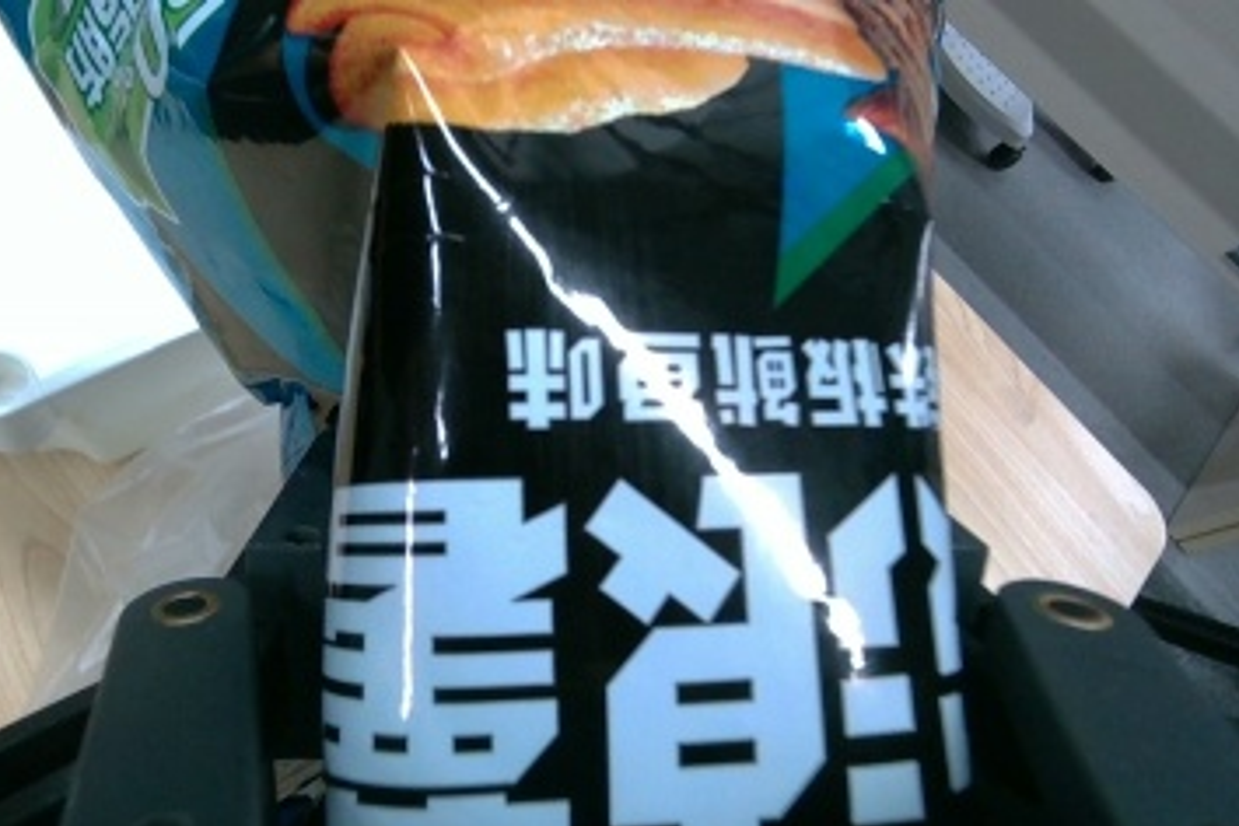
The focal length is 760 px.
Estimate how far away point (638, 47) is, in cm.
6.2
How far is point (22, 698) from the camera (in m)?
0.23
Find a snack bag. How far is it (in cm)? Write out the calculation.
Location: (642, 635)
Edge pixels: (343, 431), (937, 403)
Apparent span = sqrt((937 - 343)^2 + (431 - 403)^2) = 595 px
Actual span: about 5.1 cm
Distance from the camera = focal length * actual span / apparent span = 760 * 5.1 / 595 = 6.5 cm
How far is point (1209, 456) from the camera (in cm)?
144.9
